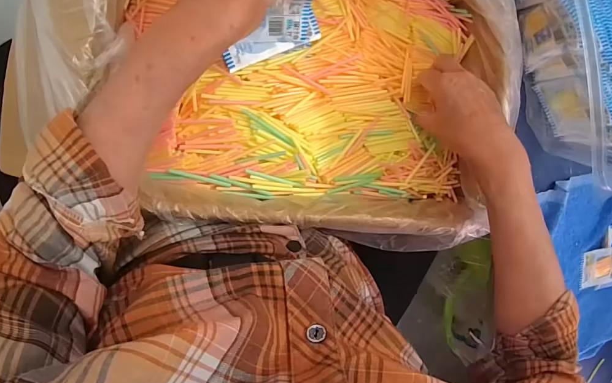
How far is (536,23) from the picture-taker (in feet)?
1.067

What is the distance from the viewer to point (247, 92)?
1.186 feet

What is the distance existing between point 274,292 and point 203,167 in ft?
0.527

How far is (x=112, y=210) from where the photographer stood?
0.225 meters

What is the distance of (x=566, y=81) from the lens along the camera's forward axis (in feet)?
1.119

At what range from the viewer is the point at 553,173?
429mm

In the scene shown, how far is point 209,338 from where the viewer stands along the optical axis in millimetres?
165

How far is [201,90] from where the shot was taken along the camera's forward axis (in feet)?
1.137

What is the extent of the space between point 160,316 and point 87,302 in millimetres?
53

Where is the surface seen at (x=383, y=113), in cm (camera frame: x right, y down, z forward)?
(8.4, -8.5, 40.1)

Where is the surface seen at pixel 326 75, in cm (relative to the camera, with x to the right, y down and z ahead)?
(2.1, -11.8, 37.6)

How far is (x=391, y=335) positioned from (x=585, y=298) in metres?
0.470

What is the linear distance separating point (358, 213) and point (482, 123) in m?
0.135

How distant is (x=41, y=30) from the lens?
0.237m

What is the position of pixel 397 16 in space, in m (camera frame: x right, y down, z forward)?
(0.104, -0.203, 0.396)

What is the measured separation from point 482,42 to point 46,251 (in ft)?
1.460

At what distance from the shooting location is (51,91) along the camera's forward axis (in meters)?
0.242
